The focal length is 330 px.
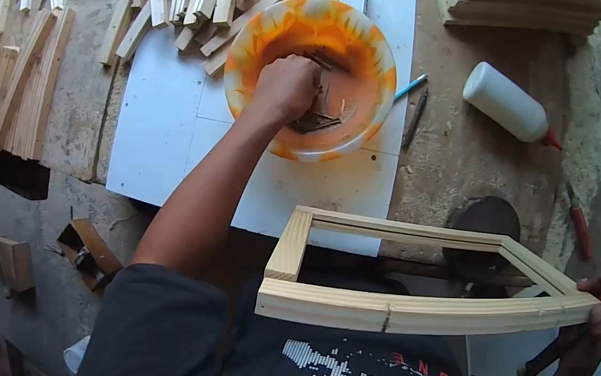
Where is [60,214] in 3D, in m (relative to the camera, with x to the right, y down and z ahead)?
(-1.196, 0.174, 1.356)

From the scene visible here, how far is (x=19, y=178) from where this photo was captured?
0.62 m

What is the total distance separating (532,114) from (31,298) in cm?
243.5

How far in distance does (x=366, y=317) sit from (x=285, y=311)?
0.06 m

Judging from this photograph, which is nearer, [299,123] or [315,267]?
[299,123]

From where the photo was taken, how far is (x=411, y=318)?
227 mm

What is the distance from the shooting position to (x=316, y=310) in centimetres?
23.0

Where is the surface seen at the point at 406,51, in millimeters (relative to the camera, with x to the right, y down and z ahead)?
(178, -216, 490)

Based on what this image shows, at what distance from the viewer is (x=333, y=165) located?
507 mm

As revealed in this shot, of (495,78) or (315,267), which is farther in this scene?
(315,267)

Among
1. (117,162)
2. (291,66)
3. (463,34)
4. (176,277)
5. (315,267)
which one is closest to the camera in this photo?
(176,277)

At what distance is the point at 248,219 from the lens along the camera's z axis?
516 millimetres

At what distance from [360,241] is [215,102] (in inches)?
12.62

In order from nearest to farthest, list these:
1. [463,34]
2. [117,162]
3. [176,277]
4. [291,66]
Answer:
[176,277]
[291,66]
[463,34]
[117,162]

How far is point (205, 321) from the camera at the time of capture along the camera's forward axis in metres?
0.25

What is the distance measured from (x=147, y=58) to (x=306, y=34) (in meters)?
0.29

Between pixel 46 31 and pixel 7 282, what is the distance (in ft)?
5.68

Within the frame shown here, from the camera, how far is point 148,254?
0.30m

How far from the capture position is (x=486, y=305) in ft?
0.75

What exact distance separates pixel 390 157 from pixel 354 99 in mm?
106

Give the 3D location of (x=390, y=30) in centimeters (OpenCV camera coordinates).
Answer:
(15.4, -25.2, 48.8)

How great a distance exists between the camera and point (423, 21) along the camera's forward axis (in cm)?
48.2

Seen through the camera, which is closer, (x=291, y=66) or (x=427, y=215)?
(x=291, y=66)
